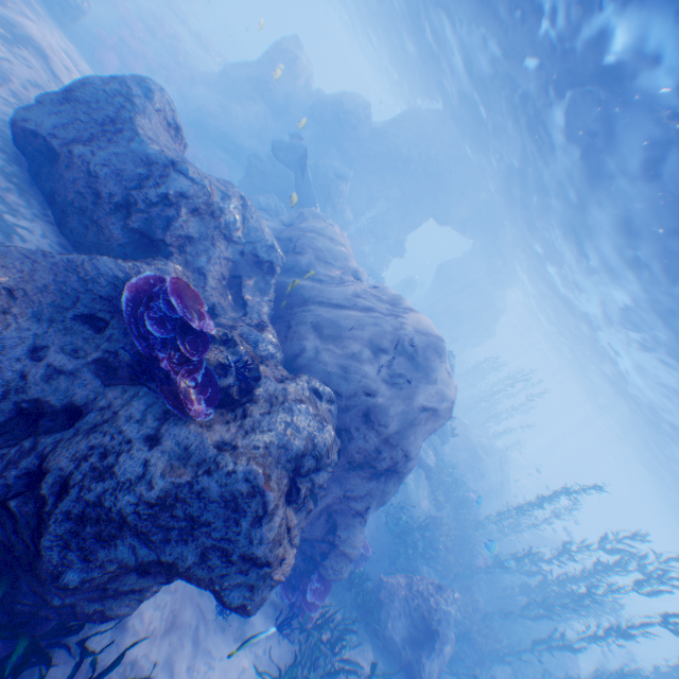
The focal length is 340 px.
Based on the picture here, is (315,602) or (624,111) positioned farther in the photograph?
(624,111)

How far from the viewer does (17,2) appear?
1081cm

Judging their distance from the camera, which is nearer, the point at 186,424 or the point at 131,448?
the point at 131,448

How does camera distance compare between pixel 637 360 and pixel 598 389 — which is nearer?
pixel 637 360

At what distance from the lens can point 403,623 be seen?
9.53 metres

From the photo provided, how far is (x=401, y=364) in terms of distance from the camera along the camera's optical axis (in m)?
8.16

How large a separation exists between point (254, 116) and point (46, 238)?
21749 millimetres

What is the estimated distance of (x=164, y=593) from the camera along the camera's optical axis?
5602mm

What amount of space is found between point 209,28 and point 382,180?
29.7m

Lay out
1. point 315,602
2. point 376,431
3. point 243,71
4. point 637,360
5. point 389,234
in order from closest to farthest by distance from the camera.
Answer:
point 376,431 < point 315,602 < point 637,360 < point 243,71 < point 389,234

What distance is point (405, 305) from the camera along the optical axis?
978 centimetres

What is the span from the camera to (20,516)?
3334 mm

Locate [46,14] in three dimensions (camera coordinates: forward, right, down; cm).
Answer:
(1353, -1169, -1296)

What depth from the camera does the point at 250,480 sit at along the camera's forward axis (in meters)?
4.23

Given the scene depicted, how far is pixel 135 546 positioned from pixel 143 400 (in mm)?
1623

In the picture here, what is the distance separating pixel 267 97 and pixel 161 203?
21962 mm

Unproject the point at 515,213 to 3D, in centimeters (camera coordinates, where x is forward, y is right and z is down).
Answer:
(2436, 1260, -902)

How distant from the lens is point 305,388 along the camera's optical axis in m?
6.19

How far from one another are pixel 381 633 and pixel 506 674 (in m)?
8.67

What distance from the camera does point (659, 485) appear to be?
35.4 m

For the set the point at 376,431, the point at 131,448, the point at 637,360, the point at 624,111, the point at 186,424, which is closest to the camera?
the point at 131,448

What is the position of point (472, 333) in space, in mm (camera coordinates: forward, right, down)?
(39688, 15565, -682)

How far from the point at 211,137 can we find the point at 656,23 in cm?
2254
